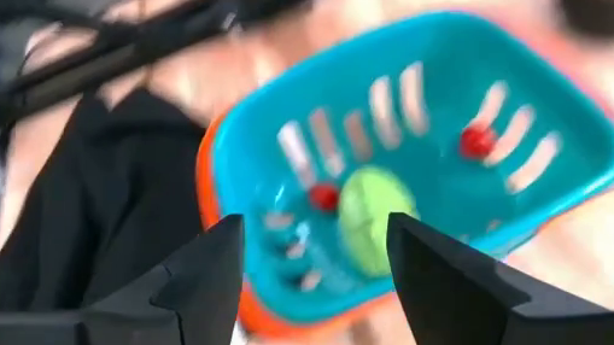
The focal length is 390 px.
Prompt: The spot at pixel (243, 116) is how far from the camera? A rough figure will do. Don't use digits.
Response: twenty-seven centimetres

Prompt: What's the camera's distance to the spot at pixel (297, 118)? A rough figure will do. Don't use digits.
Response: thirty centimetres

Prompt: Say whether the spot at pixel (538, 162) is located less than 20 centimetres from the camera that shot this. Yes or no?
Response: no

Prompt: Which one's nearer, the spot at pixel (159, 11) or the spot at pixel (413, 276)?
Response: the spot at pixel (413, 276)

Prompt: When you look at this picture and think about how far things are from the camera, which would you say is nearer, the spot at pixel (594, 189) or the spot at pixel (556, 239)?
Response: the spot at pixel (594, 189)

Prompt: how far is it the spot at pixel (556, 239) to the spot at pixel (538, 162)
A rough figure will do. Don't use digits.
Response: six centimetres

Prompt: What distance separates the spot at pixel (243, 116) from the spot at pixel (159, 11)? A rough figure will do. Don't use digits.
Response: thirty-one centimetres

